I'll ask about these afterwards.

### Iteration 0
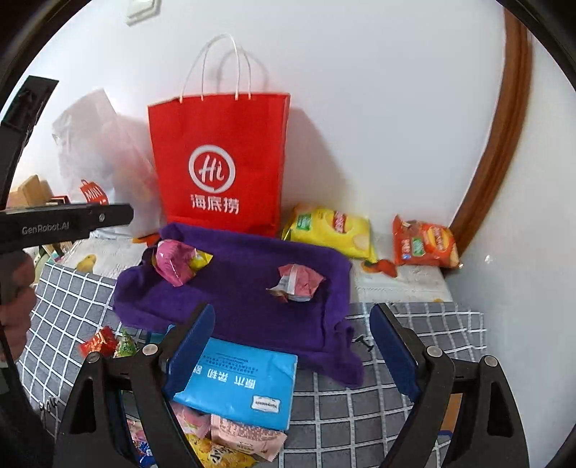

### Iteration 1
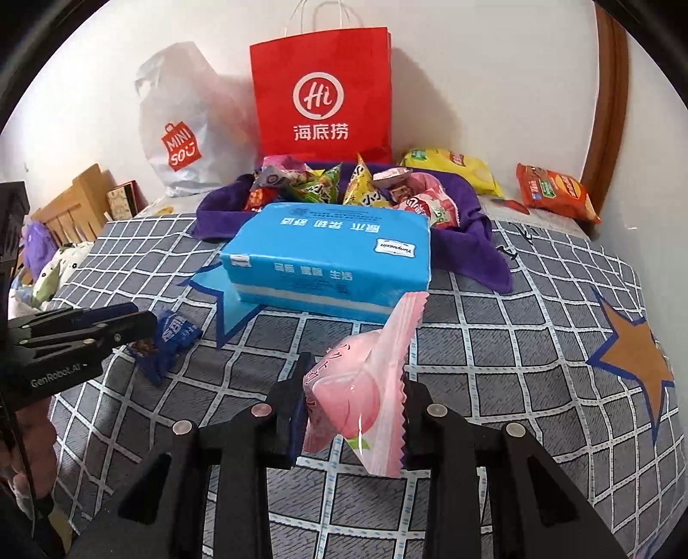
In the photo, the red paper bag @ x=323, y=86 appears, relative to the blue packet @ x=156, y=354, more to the right.
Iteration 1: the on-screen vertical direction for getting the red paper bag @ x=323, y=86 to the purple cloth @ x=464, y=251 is down
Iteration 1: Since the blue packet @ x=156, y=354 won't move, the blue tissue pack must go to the left in the image to meet it.
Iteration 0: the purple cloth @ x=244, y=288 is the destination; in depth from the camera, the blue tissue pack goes farther
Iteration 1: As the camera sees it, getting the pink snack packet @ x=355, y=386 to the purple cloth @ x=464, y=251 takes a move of 10.5 cm to the right, 7.1 cm up and 14.0 cm forward.
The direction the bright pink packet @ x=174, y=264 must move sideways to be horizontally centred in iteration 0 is right.
